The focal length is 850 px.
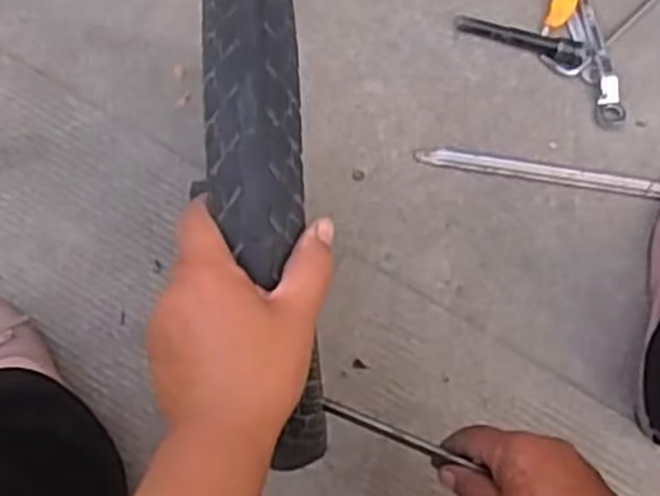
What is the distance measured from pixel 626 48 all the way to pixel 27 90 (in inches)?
23.35

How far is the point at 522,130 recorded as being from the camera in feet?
2.73

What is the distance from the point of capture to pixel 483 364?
77.6 cm

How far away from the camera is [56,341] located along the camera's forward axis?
0.75m

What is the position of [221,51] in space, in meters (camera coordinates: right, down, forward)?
(-0.059, -0.107, 0.453)

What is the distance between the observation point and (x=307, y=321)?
1.382ft

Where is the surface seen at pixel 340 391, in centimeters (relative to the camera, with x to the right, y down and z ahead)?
(0.8, 12.6, 75.9)

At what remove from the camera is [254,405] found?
38.9cm

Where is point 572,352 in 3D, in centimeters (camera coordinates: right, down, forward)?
(21.9, 9.4, 79.0)

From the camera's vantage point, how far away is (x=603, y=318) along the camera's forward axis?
0.80m

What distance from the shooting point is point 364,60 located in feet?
2.76

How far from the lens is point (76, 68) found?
81.6 centimetres

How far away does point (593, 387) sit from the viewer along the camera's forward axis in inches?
30.77
